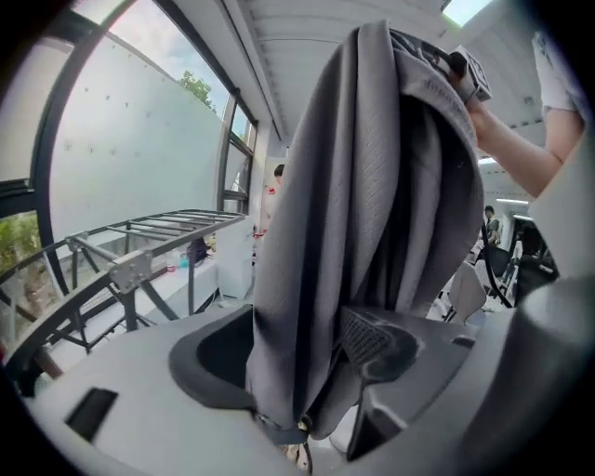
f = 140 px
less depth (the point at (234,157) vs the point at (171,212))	the point at (171,212)
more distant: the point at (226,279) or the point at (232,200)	the point at (232,200)
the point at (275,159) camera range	2.4 m
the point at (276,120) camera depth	2.3 m
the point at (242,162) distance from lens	2.1 m
